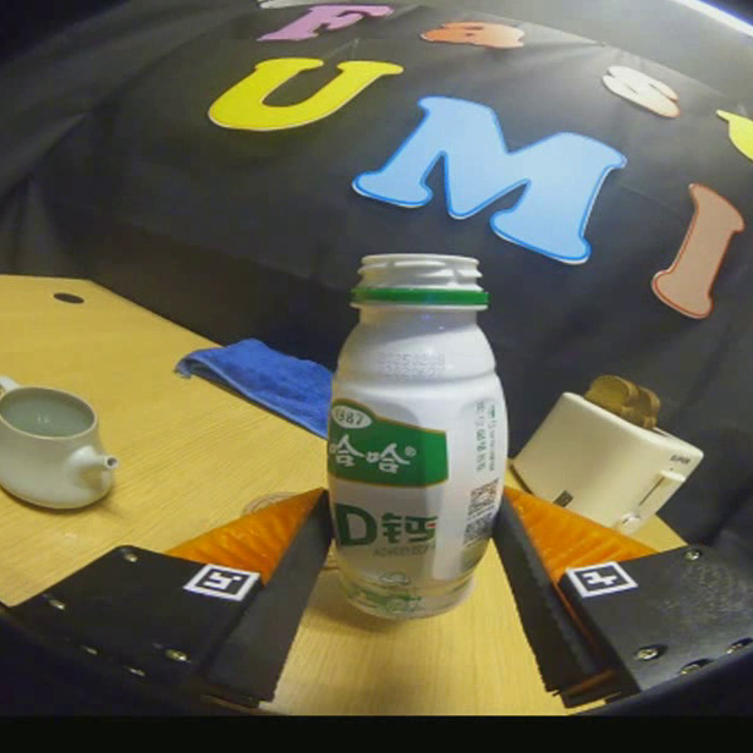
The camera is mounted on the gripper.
The depth of the pale wooden table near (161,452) is 22.7 cm.
Tip to tip, the green label measures about 3.4 cm.
